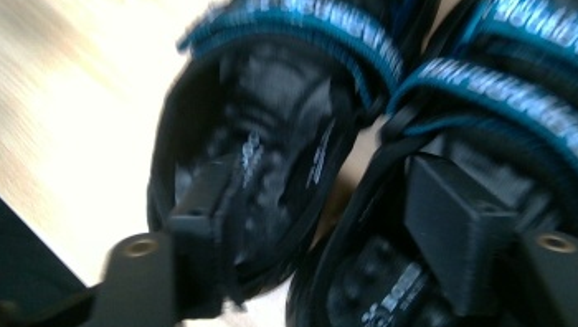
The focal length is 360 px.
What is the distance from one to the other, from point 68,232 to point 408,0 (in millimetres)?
196

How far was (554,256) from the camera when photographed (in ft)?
0.198

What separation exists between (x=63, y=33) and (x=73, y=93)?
3.9cm

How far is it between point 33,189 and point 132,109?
7.1 cm

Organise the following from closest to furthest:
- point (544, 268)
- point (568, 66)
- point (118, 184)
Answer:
point (544, 268) < point (568, 66) < point (118, 184)

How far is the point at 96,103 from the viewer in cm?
20.1

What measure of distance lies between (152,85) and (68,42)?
63mm

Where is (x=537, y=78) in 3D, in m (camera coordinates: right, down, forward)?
(0.074, -0.025, 0.104)

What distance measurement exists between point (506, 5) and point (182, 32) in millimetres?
157

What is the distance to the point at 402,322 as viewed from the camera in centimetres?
12.1

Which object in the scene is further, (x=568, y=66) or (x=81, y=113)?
(x=81, y=113)

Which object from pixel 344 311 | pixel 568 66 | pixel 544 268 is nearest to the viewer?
pixel 544 268

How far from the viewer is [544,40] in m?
0.101

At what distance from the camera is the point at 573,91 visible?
0.102 metres

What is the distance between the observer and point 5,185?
203mm

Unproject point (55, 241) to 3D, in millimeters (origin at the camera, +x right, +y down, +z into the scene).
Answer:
(-124, 42, 193)

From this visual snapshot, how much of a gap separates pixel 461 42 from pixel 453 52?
0.049 ft

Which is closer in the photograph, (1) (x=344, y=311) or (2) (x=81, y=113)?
(1) (x=344, y=311)

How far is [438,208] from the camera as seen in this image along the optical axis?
0.082 metres

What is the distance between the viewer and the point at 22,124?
0.680 feet

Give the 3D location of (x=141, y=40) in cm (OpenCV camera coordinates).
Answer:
(-8.3, -6.9, 20.1)

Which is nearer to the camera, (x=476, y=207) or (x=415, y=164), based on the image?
(x=476, y=207)

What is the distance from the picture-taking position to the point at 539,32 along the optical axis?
0.101m
